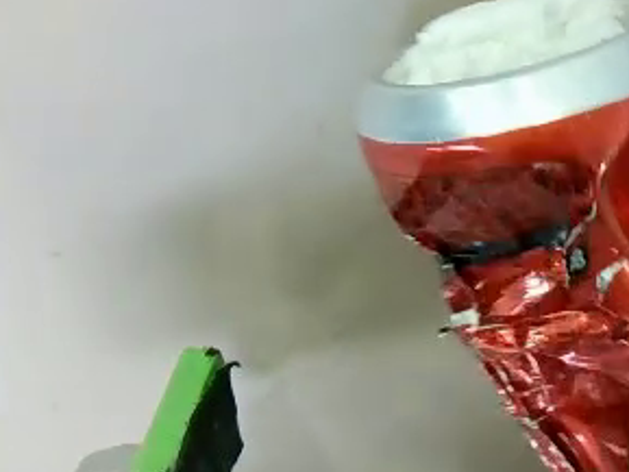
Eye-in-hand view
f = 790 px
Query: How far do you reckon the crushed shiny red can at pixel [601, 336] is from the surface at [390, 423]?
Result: 8 centimetres
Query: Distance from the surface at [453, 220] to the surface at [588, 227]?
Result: 2 centimetres
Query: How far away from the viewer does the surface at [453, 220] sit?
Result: 10 centimetres
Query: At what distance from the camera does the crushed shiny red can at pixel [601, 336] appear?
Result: 10 centimetres
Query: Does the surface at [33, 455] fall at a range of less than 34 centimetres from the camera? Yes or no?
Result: Yes
